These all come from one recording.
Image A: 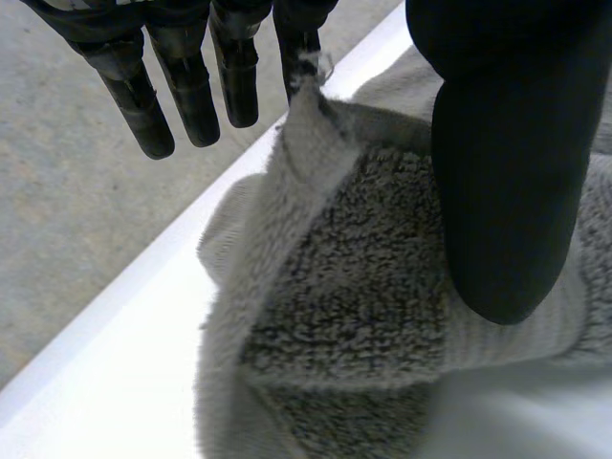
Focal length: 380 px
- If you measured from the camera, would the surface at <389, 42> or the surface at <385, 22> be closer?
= surface at <389, 42>
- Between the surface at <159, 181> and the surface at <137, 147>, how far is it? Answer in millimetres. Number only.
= 60
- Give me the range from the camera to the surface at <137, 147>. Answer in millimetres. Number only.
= 585
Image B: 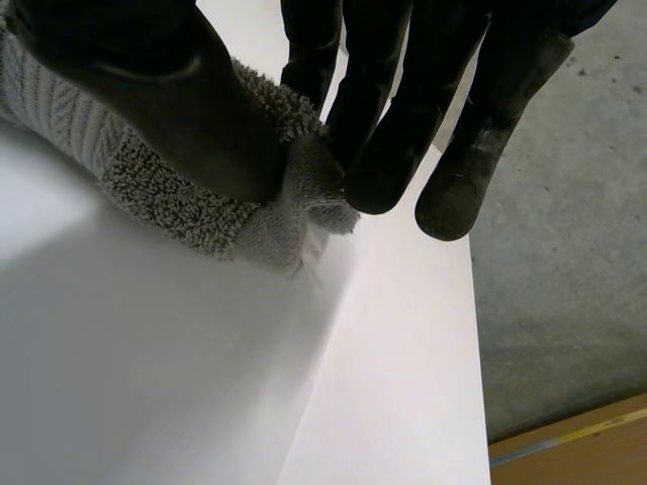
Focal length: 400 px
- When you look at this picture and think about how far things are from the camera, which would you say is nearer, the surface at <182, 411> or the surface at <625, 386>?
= surface at <182, 411>
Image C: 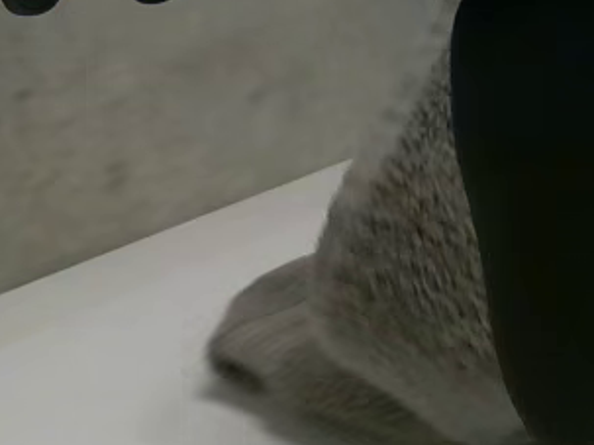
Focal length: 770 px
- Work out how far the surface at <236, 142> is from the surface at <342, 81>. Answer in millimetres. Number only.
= 189
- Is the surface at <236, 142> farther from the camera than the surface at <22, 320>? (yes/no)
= Yes
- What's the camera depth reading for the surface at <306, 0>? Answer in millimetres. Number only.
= 943
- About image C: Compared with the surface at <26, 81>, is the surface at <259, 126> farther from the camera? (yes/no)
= Yes
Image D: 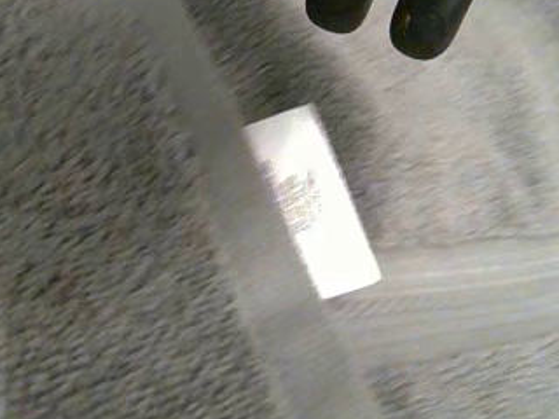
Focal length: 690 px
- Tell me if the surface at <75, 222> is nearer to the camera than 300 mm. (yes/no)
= Yes
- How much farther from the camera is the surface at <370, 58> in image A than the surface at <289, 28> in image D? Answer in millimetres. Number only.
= 421
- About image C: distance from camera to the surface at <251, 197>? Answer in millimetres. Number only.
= 889
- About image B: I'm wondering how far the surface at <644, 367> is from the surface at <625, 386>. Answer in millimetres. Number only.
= 57
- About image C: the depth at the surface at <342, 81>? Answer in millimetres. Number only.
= 990
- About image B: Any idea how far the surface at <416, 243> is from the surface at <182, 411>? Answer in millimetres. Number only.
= 255
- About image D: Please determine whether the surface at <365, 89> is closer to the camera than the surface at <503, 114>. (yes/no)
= Yes
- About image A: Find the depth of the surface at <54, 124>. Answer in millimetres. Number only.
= 526
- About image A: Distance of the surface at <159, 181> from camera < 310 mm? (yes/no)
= No
